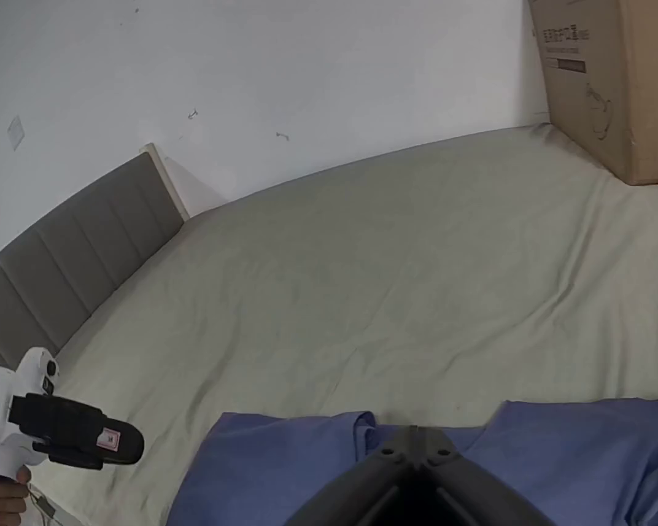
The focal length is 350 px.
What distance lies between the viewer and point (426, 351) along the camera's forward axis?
351 millimetres

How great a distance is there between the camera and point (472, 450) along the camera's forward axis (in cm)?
21.4

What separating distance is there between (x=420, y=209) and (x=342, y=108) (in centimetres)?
67.1

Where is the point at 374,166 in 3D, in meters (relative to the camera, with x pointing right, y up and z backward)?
(0.131, 0.297, -1.048)

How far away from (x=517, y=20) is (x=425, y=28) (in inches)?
11.74

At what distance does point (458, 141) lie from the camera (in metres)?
1.02

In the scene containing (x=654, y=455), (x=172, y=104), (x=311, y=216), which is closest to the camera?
(x=654, y=455)

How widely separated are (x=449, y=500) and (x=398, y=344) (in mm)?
319

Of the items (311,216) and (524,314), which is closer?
(524,314)

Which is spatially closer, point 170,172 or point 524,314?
point 524,314

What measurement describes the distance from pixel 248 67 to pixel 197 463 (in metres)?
1.24

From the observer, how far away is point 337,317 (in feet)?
1.52

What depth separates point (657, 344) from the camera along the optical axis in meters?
0.22

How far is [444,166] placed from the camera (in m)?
0.84

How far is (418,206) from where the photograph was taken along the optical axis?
2.215 ft

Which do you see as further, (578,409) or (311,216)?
(311,216)

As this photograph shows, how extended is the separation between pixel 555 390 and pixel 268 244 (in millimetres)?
668

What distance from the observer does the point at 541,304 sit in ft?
1.10

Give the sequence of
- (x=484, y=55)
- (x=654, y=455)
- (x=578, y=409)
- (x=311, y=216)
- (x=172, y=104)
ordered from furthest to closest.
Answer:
1. (x=172, y=104)
2. (x=484, y=55)
3. (x=311, y=216)
4. (x=578, y=409)
5. (x=654, y=455)

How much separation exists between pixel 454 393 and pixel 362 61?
1097mm

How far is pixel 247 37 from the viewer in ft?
3.59

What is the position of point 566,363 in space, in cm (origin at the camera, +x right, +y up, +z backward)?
(21.5, -9.3, -26.0)

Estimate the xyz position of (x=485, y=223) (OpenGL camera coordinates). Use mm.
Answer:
(250, 67, -524)
